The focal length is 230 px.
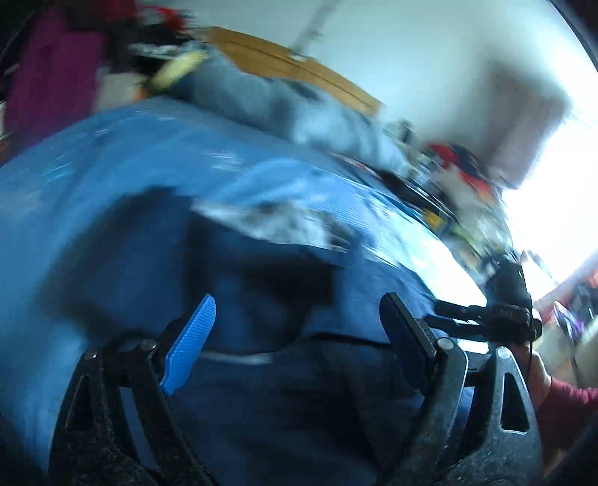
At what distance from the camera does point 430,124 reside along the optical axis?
1785 mm

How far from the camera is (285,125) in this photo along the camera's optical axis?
1.039 m

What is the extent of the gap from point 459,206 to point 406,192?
25.01 inches

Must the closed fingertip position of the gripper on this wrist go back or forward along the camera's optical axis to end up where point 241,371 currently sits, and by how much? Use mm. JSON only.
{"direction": "forward", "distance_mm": 41}

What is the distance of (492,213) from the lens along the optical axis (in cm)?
130.5

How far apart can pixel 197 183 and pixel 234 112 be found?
807mm

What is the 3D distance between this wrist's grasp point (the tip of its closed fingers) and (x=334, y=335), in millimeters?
120

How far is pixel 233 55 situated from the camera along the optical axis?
1.224 m

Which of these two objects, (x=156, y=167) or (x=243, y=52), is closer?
(x=156, y=167)

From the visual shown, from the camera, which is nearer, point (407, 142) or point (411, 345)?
point (411, 345)

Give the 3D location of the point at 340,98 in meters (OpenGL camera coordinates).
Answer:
(0.357, 1.123, -1.553)

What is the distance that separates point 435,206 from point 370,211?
999mm

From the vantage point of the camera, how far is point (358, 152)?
1.295 m

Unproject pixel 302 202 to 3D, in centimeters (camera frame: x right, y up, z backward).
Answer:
(1.5, 8.7, -53.9)

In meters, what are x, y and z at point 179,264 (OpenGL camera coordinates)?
(-0.126, -0.027, -0.226)

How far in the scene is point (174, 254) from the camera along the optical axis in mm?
232

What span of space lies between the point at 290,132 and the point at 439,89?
1789 millimetres

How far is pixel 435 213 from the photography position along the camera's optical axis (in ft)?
4.799

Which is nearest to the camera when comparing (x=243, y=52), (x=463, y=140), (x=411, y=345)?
(x=411, y=345)

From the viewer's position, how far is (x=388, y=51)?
1.346 meters

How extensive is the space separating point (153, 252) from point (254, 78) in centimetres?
121.3

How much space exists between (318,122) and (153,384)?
1.244 metres

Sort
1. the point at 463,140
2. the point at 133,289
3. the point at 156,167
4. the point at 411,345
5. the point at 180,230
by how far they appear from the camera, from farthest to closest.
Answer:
the point at 463,140
the point at 156,167
the point at 180,230
the point at 133,289
the point at 411,345

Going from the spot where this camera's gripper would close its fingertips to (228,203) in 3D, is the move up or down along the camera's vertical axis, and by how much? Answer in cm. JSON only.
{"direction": "up", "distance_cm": 9.8}

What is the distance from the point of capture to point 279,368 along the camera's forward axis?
0.186m

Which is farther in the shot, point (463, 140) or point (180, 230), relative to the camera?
point (463, 140)

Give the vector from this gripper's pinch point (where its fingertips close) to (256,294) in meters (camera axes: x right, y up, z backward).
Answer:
(-0.042, -0.024, -0.111)
